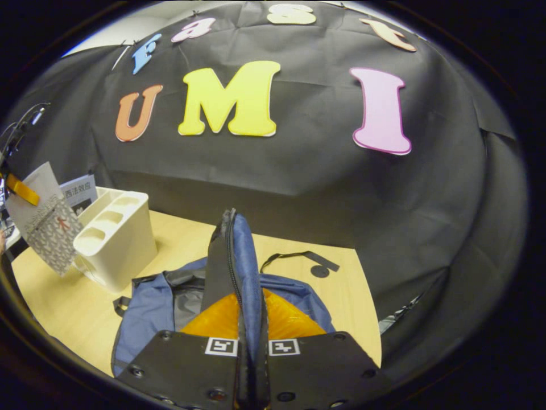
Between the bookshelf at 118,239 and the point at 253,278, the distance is 332 millimeters.
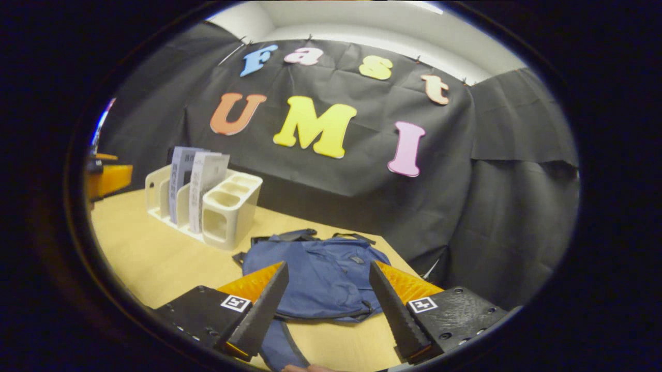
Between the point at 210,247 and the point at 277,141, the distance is 617 millimeters.
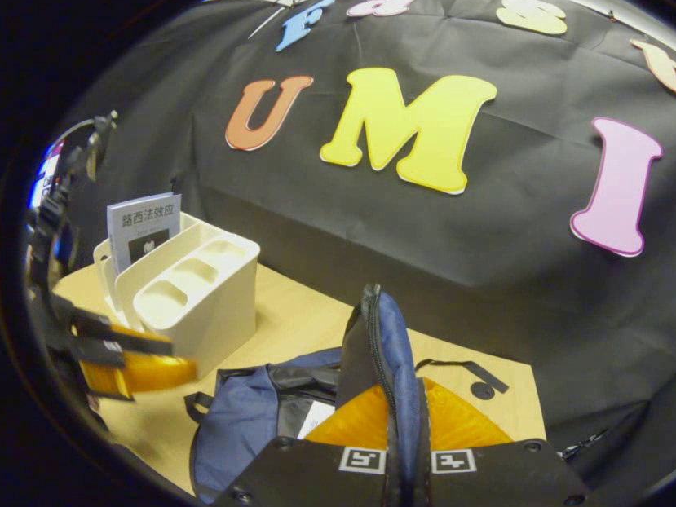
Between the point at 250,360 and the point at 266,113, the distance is 712 millimeters.
